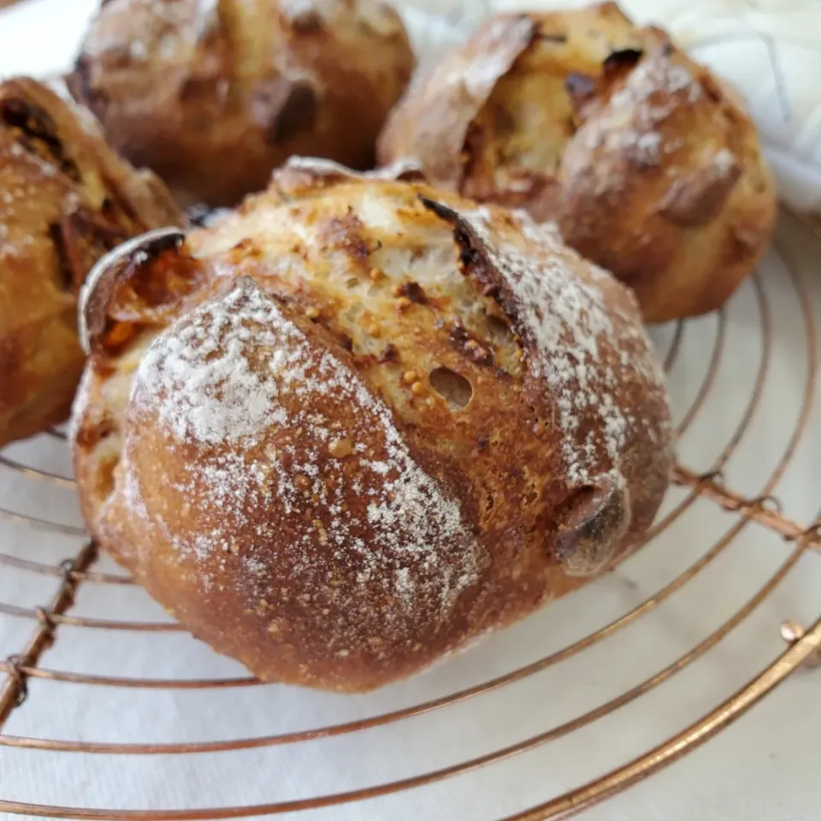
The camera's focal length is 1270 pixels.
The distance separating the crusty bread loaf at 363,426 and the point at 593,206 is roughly 8.8 cm.
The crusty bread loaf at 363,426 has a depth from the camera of 20.3 cm.
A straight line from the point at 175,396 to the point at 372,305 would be 3.6 cm long.
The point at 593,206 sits 26.4 cm from the camera.
